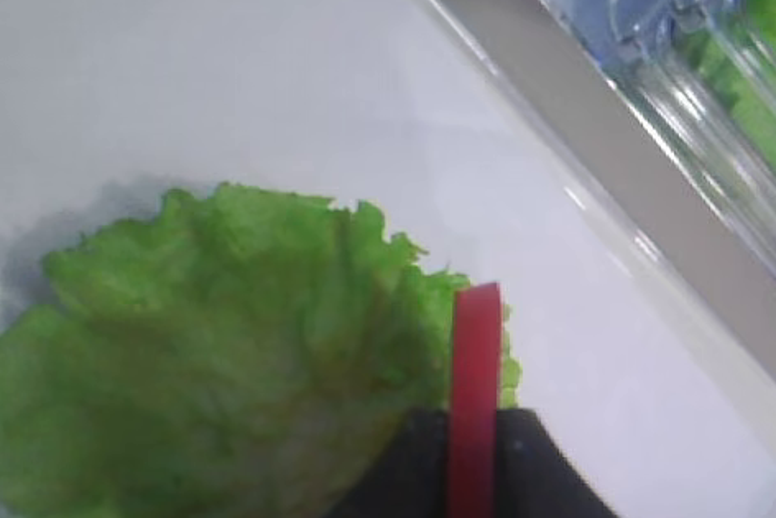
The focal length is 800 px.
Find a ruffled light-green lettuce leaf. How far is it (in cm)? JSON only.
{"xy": [193, 413], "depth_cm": 14.5}
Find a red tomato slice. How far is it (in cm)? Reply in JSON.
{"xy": [477, 364], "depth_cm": 12.1}
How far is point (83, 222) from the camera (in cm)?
17.8
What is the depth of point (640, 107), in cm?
21.3
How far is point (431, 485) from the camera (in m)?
0.094
